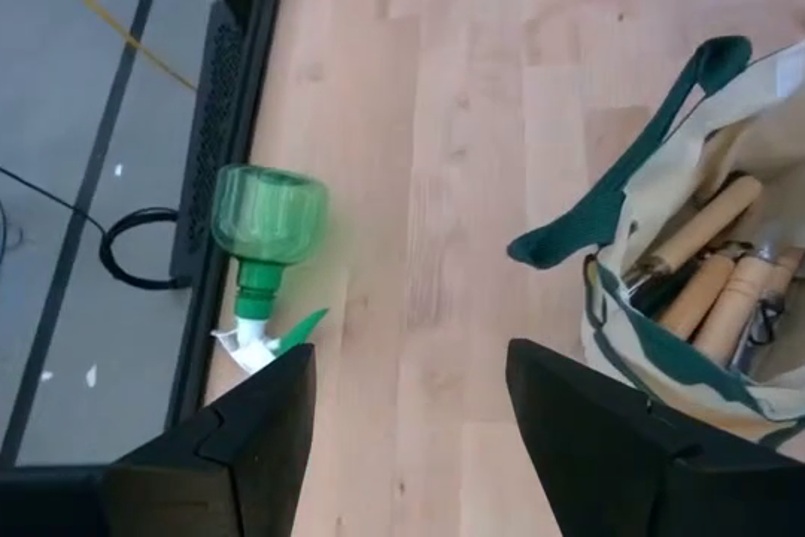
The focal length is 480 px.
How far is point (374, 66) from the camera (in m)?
0.461
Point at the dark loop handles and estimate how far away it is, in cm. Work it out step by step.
Pixel: (628, 164)
Opposite edges: (538, 267), (751, 46)
Size in pixels = sqrt((751 - 538)**2 + (267 - 46)**2) = 307 px
Actual size ~ 14.1 cm
Depth = focal length * actual size / size in pixels = 480 * 14.1 / 307 = 22.0 cm
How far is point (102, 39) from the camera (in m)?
1.965
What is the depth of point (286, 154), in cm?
45.2
